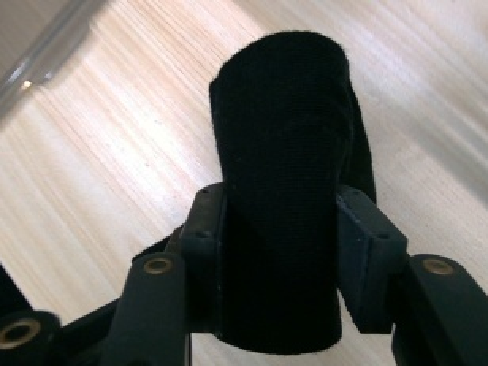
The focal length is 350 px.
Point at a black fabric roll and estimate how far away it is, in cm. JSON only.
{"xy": [292, 146], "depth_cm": 8.8}
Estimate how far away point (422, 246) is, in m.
0.141
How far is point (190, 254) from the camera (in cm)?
7.2
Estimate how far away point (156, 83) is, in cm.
16.9
